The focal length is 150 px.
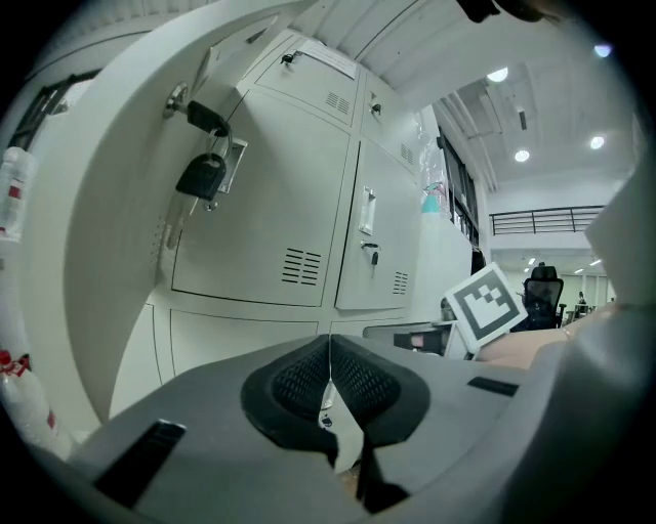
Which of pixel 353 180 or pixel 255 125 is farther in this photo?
pixel 353 180

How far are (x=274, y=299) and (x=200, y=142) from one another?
311mm

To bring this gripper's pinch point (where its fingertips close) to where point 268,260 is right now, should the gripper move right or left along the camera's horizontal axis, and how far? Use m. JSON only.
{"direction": "left", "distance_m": 0.108}

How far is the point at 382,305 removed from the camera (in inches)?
15.00

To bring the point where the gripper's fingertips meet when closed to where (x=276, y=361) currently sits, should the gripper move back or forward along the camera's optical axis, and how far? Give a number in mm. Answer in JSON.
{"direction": "back", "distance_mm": 43}

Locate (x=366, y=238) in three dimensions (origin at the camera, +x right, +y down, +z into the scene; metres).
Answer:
(0.089, -0.048, 0.342)

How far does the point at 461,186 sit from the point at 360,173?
4.90m

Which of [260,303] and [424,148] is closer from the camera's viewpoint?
[260,303]

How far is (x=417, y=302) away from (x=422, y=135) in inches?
38.43

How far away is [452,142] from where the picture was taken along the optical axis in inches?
113.93

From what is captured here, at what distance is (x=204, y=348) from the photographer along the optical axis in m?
0.20

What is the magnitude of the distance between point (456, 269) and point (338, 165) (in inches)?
24.43

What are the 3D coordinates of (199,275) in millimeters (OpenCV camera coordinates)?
(-199, 24, 203)

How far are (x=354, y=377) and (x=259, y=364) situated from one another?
0.05 meters

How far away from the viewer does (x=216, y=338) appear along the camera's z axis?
0.21m

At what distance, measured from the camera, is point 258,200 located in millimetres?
245

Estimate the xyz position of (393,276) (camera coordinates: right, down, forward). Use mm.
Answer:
(179, 45, 399)

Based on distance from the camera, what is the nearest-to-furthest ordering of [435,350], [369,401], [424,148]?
[369,401] → [435,350] → [424,148]

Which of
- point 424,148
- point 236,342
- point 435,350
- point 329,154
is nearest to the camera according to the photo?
point 435,350

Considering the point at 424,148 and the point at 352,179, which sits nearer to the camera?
the point at 352,179

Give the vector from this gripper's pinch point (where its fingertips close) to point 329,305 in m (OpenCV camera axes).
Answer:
(-0.002, 0.041, 0.204)

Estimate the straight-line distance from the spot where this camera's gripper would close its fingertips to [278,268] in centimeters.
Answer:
18.4

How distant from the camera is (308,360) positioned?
0.08 meters

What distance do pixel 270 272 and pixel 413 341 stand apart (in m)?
0.23

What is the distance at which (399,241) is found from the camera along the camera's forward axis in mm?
412

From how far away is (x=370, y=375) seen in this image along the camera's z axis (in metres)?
0.06

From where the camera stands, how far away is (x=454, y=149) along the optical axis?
3074 millimetres
